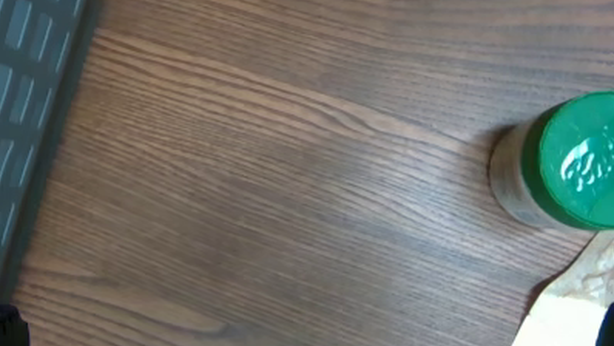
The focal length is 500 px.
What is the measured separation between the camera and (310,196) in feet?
1.072

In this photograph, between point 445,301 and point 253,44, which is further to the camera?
point 253,44

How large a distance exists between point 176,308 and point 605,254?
268mm

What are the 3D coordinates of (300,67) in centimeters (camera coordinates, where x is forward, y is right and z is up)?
(33.5, -0.5, 7.1)

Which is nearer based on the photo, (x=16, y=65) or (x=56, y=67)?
(x=16, y=65)

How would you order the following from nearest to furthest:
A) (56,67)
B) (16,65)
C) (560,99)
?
1. (16,65)
2. (56,67)
3. (560,99)

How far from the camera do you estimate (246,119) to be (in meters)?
0.334

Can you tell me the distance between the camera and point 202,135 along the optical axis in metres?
0.336

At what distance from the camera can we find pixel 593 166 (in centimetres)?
23.3

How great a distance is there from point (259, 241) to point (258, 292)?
3.2 cm

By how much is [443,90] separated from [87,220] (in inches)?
9.95

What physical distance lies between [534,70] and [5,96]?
31.2cm

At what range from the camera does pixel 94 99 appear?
1.127 ft

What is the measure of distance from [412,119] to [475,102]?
42 mm

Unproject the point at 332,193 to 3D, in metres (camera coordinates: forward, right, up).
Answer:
(0.326, 0.016, -0.013)

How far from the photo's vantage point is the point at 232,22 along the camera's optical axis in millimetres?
341

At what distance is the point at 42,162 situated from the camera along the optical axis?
33.5 centimetres

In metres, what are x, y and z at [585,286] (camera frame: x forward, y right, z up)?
(0.299, 0.163, -0.066)

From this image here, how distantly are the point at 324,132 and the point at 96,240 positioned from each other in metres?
0.169

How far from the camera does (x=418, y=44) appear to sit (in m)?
0.331

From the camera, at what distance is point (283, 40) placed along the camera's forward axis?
338 mm

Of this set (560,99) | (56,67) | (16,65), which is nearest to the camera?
(16,65)

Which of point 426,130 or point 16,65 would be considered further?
point 426,130
